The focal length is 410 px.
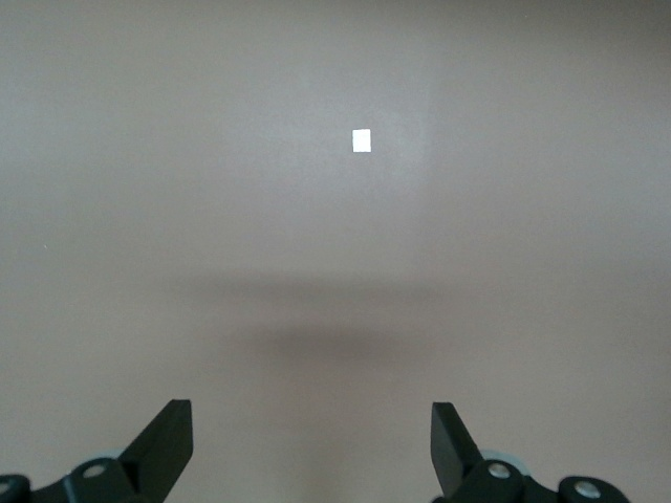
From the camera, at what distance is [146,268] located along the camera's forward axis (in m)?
0.588

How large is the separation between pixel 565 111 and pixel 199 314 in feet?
1.947

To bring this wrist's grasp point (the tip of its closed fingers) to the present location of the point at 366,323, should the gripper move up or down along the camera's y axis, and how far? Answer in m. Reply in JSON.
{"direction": "down", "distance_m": 0.037}

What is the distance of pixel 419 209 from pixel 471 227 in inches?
3.11

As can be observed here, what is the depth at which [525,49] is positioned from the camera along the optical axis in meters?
0.545

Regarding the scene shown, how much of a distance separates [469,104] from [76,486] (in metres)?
0.581

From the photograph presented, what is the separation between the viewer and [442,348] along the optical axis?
605 mm

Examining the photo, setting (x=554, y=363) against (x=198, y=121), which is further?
(x=554, y=363)

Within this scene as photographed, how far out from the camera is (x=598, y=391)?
2.015 ft

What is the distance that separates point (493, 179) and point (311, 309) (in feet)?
1.044

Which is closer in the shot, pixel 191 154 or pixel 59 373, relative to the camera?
pixel 191 154

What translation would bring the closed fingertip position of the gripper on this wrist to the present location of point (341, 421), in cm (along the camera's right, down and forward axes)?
(1.4, 19.2, 45.8)

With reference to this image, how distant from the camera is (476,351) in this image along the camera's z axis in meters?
0.605

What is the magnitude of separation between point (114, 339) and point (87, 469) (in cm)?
57.4

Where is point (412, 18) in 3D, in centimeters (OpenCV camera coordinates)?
(9.9, -31.8, 53.9)

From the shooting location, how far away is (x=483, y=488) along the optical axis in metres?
0.098

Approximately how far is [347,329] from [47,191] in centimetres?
47.3

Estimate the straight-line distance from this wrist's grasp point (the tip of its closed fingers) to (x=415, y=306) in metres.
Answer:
0.449

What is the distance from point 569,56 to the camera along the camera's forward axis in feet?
1.790

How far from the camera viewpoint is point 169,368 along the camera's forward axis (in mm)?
610

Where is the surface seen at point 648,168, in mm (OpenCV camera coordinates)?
(436, -124, 567)

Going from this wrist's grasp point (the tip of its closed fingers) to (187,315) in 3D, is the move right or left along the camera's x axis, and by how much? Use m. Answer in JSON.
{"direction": "left", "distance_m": 0.214}

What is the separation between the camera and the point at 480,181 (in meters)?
0.570

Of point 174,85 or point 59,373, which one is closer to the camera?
point 174,85

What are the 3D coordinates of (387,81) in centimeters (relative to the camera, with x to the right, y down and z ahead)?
(6.6, -23.8, 55.1)
